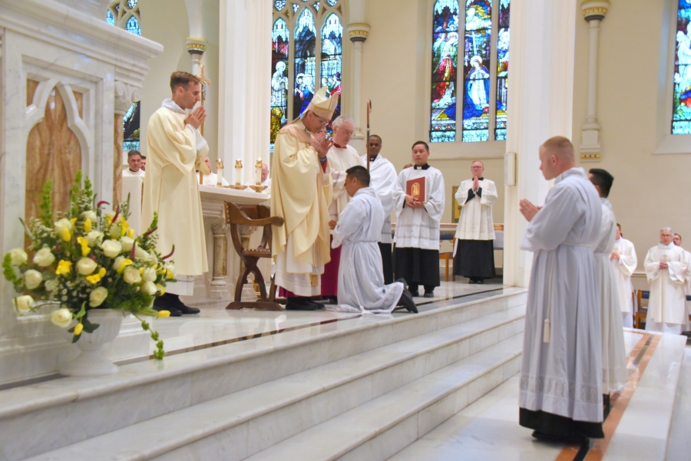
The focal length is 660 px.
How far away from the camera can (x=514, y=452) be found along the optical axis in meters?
3.65

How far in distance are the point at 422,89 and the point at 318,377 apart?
11.5 m

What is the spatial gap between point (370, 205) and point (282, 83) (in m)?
10.4

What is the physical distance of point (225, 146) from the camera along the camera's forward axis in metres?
8.44

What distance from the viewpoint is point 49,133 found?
288cm

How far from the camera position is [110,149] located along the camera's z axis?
10.3 feet

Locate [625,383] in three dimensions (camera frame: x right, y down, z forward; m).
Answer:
(1.98, 1.09, 4.65)

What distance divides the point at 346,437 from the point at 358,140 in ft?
36.3

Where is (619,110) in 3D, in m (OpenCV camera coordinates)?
(5.41, -2.37, 12.99)

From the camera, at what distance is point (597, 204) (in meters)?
3.72

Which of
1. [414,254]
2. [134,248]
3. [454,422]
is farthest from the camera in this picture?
[414,254]

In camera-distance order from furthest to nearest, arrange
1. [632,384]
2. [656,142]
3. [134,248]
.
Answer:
[656,142] > [632,384] > [134,248]

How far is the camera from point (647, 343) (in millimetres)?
7883

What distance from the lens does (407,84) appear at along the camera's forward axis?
14.1m

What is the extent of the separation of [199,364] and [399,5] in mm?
12663

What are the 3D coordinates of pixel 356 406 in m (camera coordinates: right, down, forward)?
(0.07, 1.03, 3.85)

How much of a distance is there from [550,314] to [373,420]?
115cm

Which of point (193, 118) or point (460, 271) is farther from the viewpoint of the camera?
point (460, 271)

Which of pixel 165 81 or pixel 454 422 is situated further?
pixel 165 81

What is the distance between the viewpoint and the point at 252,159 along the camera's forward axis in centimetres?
855

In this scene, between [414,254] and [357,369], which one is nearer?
[357,369]

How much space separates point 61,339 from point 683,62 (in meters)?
13.4

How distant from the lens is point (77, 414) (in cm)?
243
